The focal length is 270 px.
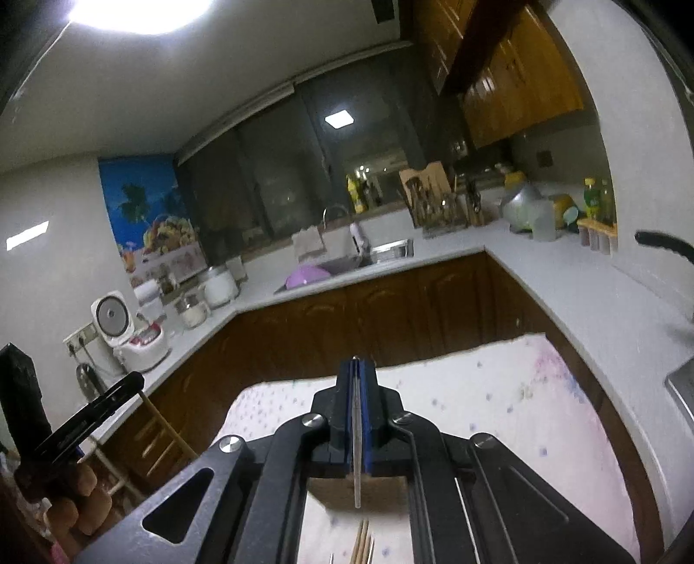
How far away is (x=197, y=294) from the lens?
1.525m

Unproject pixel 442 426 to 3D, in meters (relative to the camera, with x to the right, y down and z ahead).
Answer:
(0.158, 0.226, 0.411)

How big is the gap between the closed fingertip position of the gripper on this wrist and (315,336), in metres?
1.377

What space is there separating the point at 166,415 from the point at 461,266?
59.96 inches

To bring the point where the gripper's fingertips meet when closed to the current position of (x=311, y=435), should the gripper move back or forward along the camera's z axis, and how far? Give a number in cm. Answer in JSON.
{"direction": "back", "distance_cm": 5.6}

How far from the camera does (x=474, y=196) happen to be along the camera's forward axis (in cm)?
132.2

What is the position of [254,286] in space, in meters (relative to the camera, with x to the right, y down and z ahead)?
(-0.731, -0.081, 1.919)

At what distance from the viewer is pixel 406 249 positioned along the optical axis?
1.448m

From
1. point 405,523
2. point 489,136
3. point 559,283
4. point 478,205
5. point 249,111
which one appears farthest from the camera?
point 249,111

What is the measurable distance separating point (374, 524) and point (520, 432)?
0.265 metres

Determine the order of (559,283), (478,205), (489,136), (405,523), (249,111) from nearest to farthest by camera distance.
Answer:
(405,523) < (559,283) < (489,136) < (478,205) < (249,111)

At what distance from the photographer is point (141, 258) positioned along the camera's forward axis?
1.515 metres

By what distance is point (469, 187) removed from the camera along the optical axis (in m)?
1.317

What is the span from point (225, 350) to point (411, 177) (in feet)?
4.775

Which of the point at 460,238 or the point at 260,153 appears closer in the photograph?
the point at 460,238

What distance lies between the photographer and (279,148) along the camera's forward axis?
1.804m

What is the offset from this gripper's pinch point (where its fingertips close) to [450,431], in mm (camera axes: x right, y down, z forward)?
(167, 192, 265)

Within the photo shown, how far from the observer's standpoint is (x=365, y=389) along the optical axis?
9.6 cm

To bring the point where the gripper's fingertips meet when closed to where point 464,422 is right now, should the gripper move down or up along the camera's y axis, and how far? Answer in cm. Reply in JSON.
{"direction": "down", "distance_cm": 18.1}

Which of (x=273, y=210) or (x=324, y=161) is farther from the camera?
(x=273, y=210)

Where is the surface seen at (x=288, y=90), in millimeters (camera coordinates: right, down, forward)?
(-486, -1587, 1548)

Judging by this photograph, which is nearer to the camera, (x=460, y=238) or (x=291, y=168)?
(x=460, y=238)

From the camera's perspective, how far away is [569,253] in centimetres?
69.5

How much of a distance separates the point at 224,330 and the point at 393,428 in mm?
1532

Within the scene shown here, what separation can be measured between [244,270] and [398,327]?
4.466 feet

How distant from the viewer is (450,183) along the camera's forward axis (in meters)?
1.472

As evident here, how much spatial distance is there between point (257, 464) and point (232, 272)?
2.212 metres
